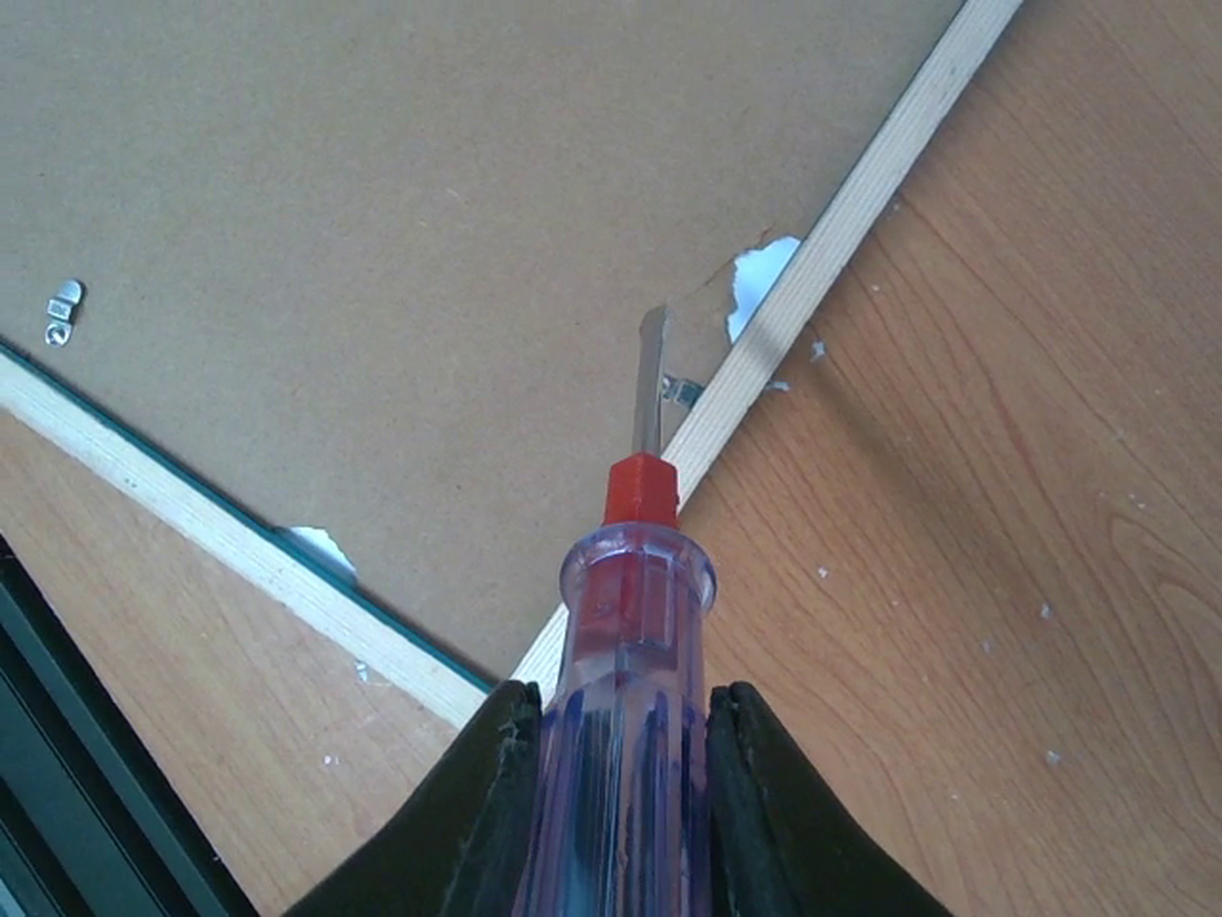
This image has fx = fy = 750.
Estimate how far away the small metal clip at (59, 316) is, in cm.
26.1
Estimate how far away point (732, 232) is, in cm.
25.1
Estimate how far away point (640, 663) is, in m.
0.095
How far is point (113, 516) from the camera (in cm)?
25.8
